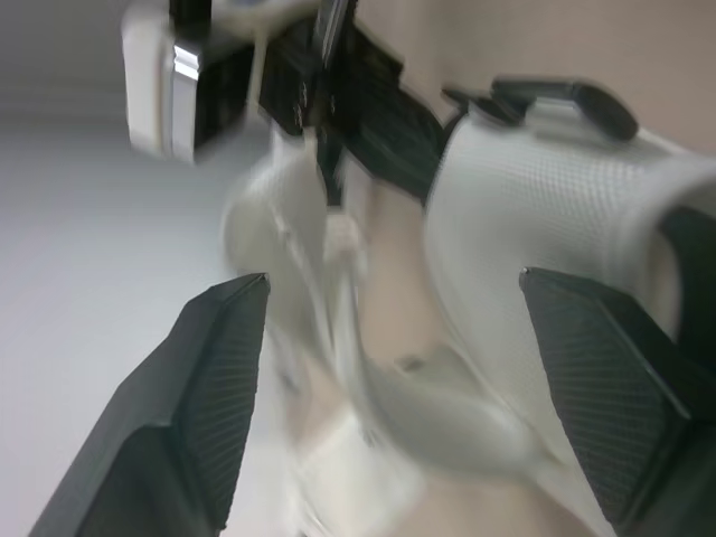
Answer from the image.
**Question:** So how far away from us is the surface at (x=555, y=158) in this picture, in cm? Round it.
**Answer:** 10

**Question:** How far is the surface at (x=357, y=120) from me, looking through this camera, in cm? Round it.
**Answer:** 19

**Question:** Is the surface at (x=655, y=378) in front of the surface at (x=171, y=119), as seen from the camera?
**Answer:** yes

